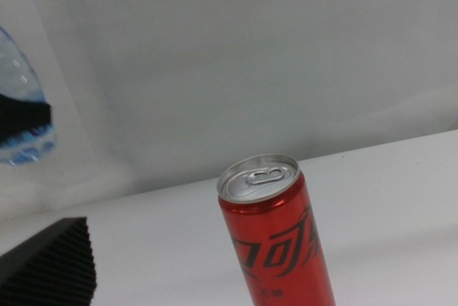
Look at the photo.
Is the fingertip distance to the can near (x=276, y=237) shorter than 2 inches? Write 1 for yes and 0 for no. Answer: 0
